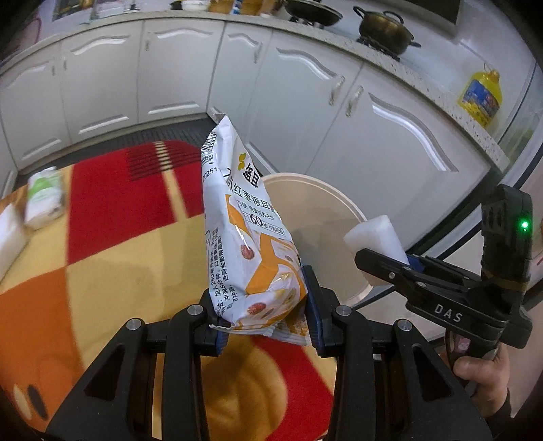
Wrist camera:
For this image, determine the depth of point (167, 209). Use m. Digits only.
0.192
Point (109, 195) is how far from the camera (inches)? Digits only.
7.0
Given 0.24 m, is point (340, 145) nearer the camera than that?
no
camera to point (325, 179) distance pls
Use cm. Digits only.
70.2
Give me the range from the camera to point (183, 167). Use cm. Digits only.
23.3
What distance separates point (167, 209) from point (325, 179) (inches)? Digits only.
23.9
